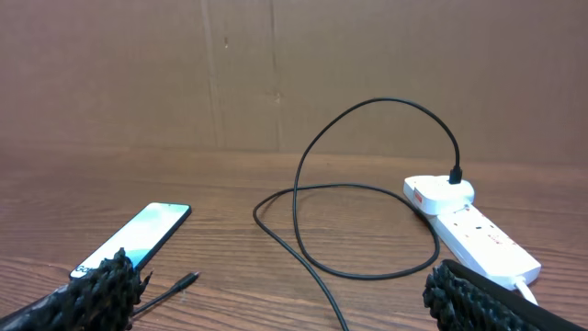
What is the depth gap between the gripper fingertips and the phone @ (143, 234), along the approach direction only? I'd say 0.251 metres.
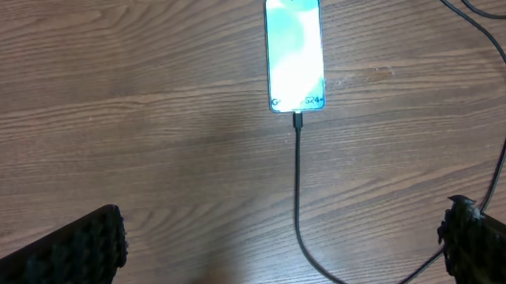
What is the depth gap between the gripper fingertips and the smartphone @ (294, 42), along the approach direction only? I'd say 0.353 metres.
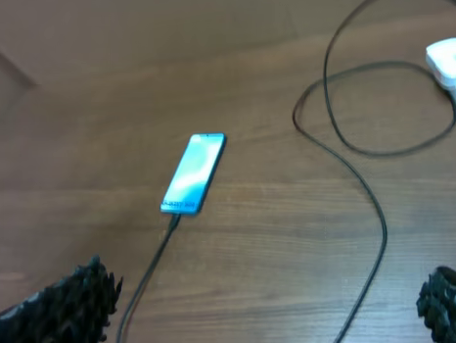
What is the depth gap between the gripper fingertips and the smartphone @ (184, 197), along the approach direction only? I'd say 0.374 metres.
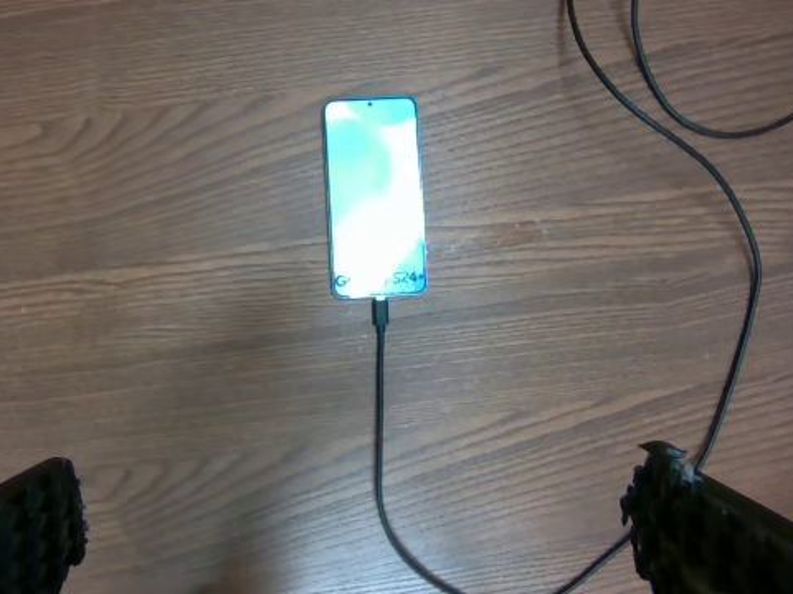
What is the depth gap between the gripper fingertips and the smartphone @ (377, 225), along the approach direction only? I'd say 0.337 metres.
